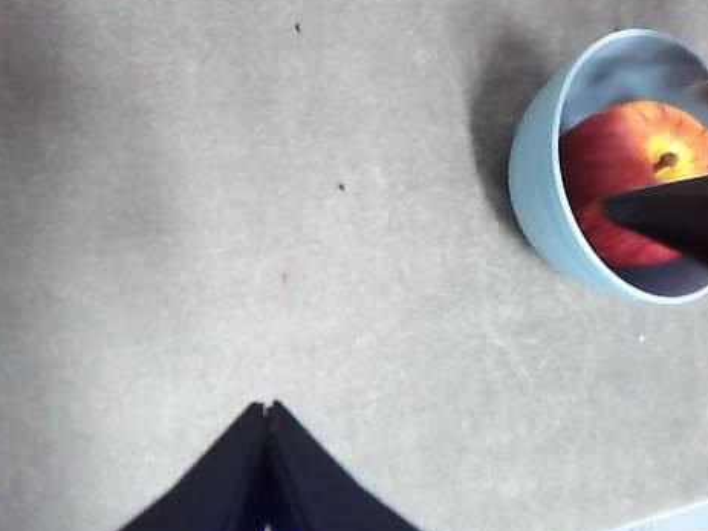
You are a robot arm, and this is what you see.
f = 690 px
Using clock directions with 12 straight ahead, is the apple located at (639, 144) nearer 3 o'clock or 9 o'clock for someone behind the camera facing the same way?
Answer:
3 o'clock
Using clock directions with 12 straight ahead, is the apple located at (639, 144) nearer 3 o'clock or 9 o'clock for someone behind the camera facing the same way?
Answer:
3 o'clock
